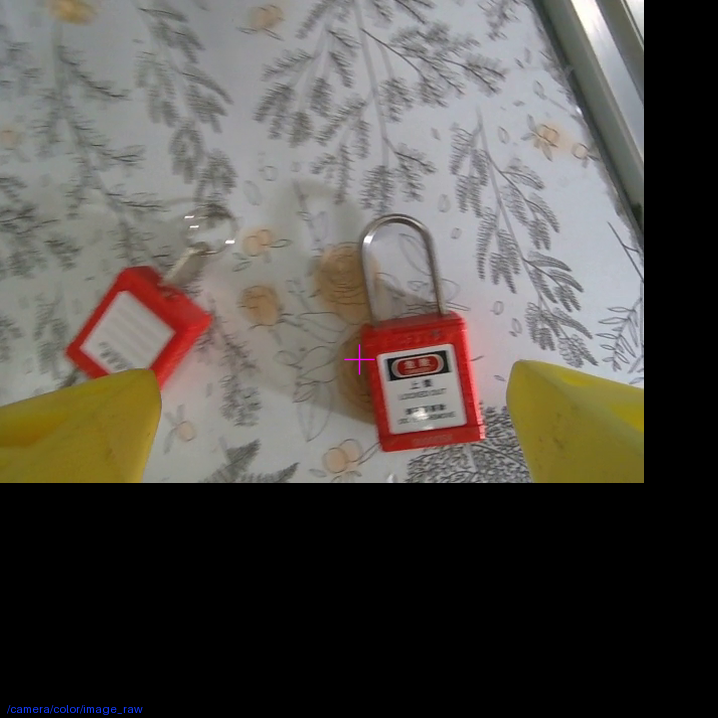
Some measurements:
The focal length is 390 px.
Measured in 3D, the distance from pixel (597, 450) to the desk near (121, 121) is 8 in.
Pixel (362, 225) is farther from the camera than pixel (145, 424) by 3 in.
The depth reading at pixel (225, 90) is 7 in.
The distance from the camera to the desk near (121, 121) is 7 in.
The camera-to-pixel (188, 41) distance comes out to 7 in.
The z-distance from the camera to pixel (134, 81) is 7 in.
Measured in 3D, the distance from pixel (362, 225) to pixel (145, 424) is 4 in.
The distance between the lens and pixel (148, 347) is 6 in.
